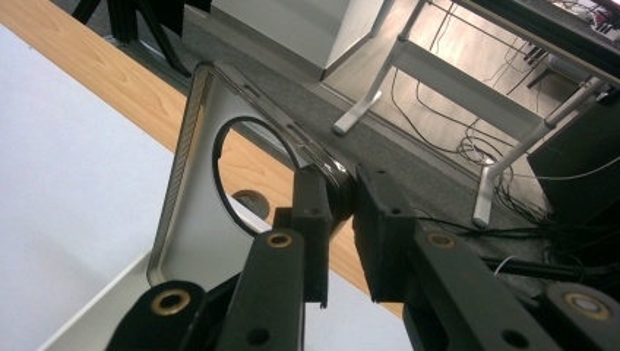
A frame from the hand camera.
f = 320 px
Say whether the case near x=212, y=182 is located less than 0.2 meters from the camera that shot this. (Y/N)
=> Y
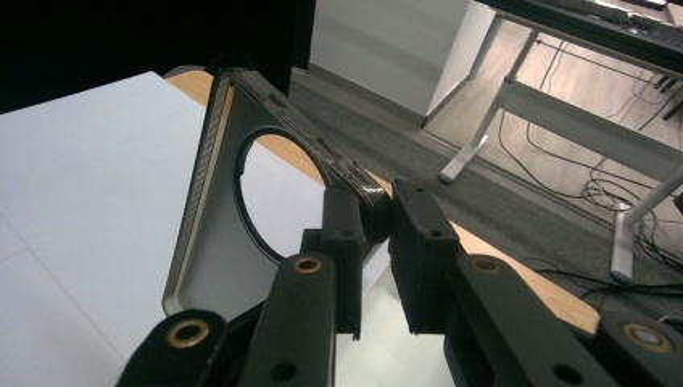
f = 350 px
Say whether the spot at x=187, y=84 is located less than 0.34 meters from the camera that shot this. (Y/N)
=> N
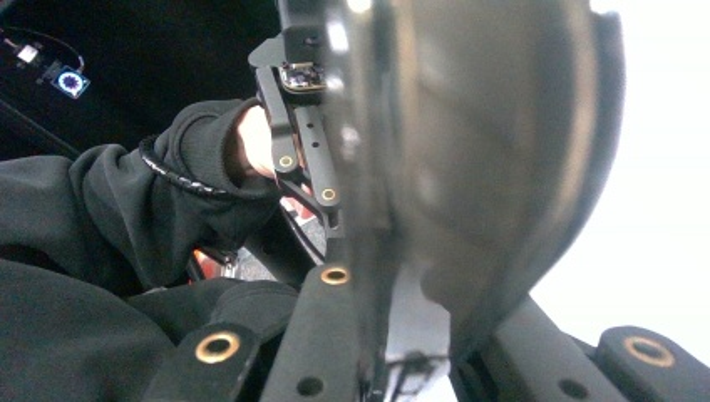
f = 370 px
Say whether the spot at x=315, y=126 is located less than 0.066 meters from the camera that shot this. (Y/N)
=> N
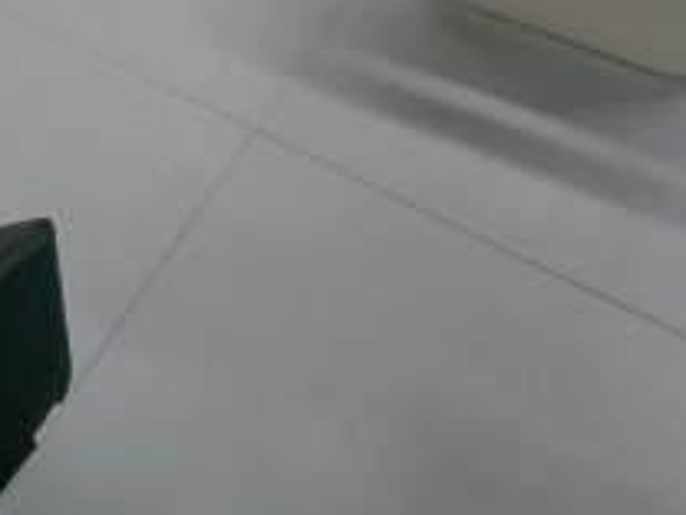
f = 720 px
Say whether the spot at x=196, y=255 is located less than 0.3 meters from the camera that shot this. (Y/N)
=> Y
